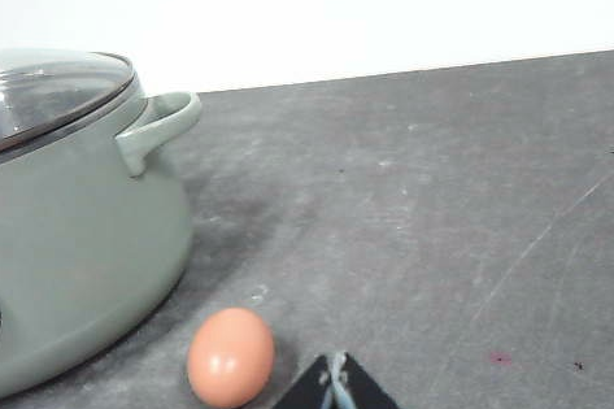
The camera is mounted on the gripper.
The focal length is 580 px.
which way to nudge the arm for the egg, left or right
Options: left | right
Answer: left
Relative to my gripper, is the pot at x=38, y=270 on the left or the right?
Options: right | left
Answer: left
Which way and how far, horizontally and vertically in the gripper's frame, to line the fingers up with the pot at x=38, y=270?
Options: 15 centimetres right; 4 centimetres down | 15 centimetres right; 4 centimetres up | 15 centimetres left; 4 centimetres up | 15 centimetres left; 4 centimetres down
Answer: 15 centimetres left; 4 centimetres down
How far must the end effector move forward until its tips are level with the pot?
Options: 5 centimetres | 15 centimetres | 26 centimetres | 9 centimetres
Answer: 15 centimetres
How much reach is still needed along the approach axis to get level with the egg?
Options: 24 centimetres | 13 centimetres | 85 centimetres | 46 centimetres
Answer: 13 centimetres
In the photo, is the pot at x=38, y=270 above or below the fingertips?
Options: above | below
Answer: above
